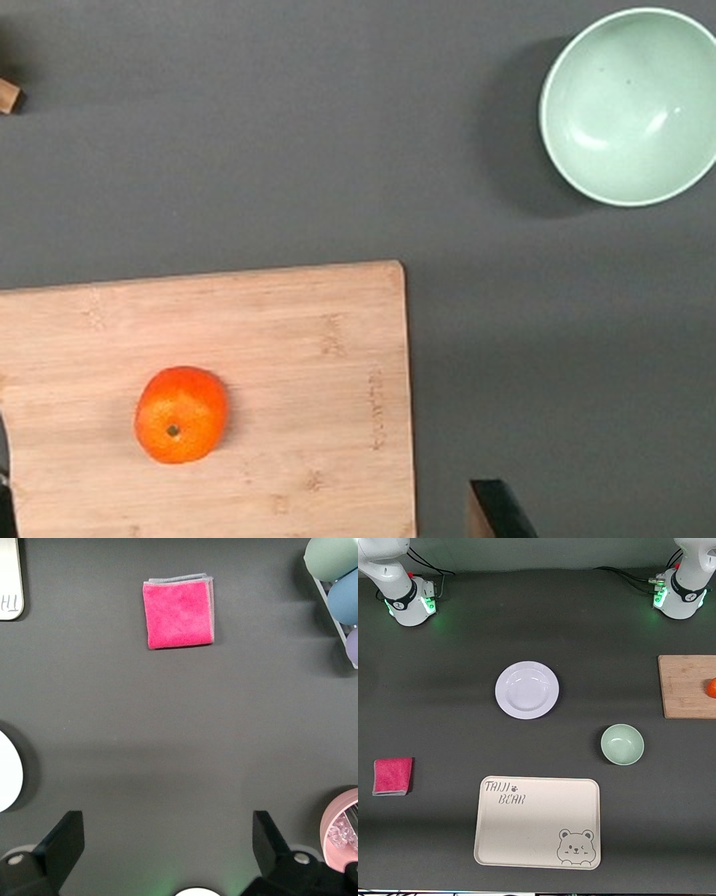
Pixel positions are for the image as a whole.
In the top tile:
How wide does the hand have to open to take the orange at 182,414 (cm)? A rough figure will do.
7
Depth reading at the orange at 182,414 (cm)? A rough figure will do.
56
